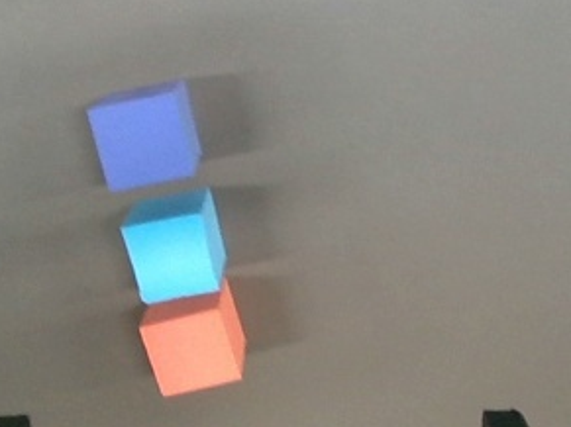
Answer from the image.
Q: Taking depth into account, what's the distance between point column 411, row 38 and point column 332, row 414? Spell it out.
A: Thirty-three centimetres.
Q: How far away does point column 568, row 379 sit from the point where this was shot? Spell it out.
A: Sixty-six centimetres.
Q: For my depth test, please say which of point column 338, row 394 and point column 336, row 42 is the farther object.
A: Point column 338, row 394.
